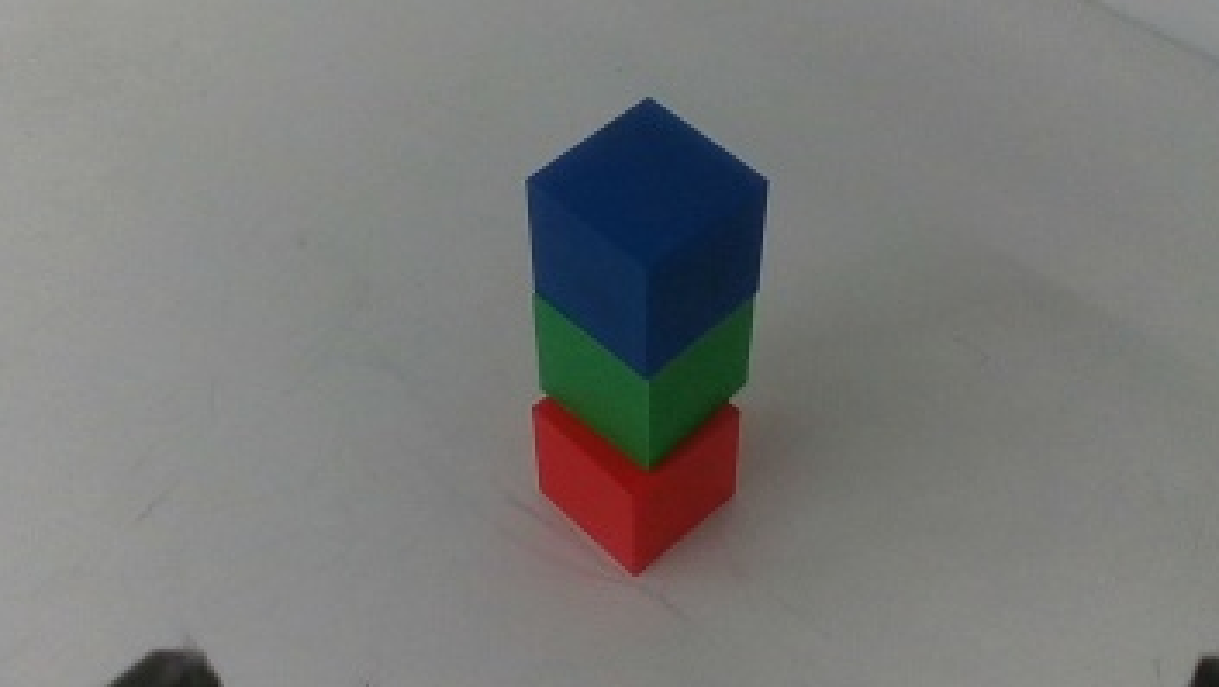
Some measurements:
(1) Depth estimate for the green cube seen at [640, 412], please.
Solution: 47.7 cm
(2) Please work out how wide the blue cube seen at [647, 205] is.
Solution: 7.0 cm
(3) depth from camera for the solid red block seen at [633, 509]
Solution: 50.5 cm
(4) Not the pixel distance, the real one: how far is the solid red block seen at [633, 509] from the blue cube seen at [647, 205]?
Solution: 11.6 cm
